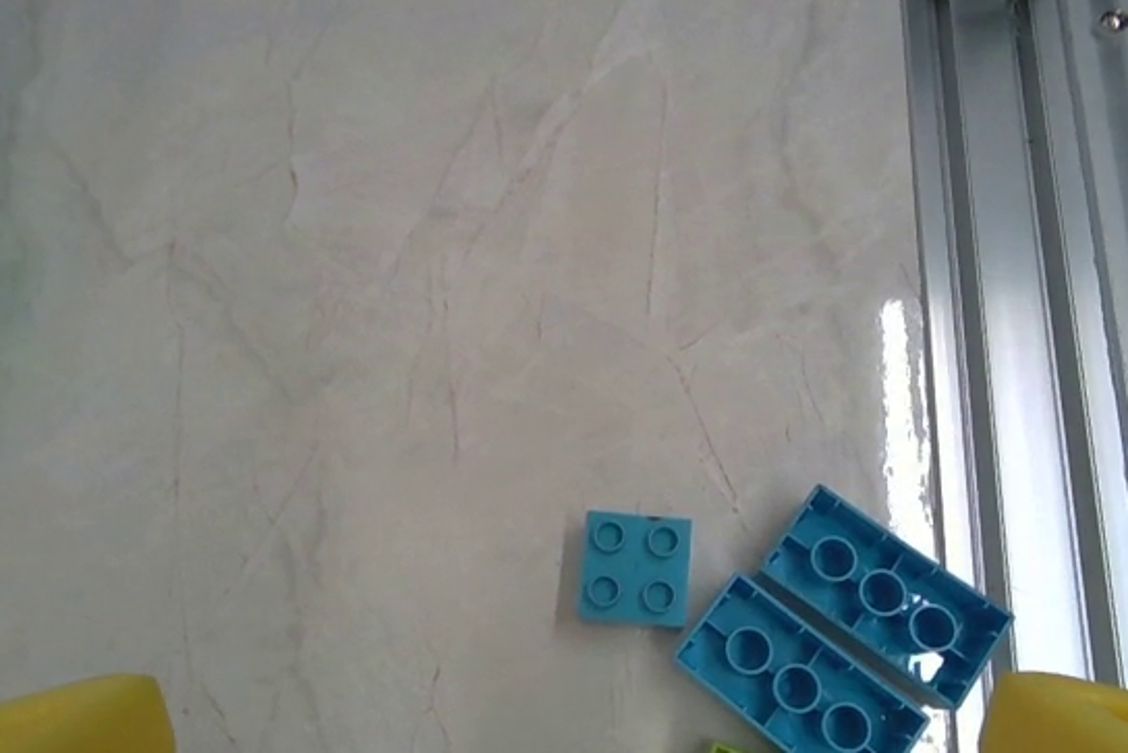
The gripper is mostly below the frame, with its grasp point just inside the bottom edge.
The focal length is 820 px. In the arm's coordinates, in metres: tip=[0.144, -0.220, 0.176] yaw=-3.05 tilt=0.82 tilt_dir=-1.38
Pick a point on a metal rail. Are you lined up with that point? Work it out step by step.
Metal rail: at (1037, 326)
Where the gripper would land if lowered vertically: (627, 718)
Offset right in the image ≈ 0.143 m
Offset up in the image ≈ 0.123 m
Image right, in the arm's axes = (cos(yaw), sin(yaw)) = (cos(-3.05), sin(-3.05)) = (-0.996, -0.091)
Image up, in the arm's axes = (-sin(yaw), cos(yaw)) = (0.091, -0.996)
Move = offset right · image right + offset up · image up = 0.143 · (-0.996, -0.091) + 0.123 · (0.091, -0.996) = (-0.131, -0.136) m
New position = tip + move = (0.144, -0.220) + (-0.131, -0.136) = (0.013, -0.356) m
Distance to move = √((-0.131)² + (-0.136)²) = 0.189 m
Lined up (within 0.02 m)? 0.189 ≥ 0.02, so no
